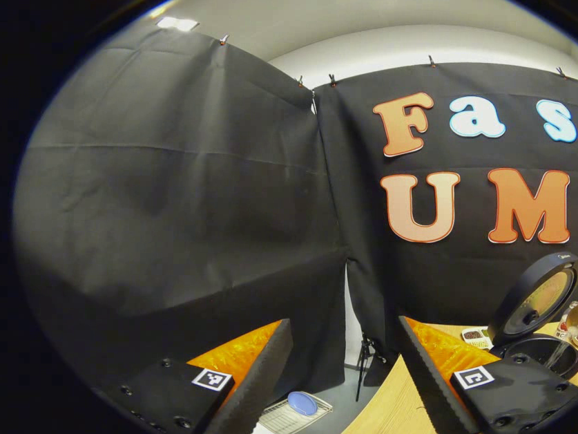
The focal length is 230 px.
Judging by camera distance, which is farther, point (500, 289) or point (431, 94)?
point (431, 94)

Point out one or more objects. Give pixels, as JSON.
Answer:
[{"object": "dark pot", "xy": [539, 353]}]

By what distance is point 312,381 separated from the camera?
984mm

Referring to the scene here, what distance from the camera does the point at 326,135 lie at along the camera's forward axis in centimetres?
102.7

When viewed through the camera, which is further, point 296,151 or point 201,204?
point 296,151

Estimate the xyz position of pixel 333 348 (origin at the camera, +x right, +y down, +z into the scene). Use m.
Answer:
(0.203, 0.818, 0.993)

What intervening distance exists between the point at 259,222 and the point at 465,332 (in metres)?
0.850

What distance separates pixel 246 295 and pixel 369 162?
803 millimetres

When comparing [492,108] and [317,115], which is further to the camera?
[317,115]

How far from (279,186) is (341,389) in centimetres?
150.8

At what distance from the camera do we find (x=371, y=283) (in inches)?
38.20

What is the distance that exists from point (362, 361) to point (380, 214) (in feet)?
3.508

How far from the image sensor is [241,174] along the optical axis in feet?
1.999

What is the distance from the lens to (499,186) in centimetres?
51.4

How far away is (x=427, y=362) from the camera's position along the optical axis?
67 mm

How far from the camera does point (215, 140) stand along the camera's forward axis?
1.816 ft

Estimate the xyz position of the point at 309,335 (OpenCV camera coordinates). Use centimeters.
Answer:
(5.8, 56.6, 80.9)

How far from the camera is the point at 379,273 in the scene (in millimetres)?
959
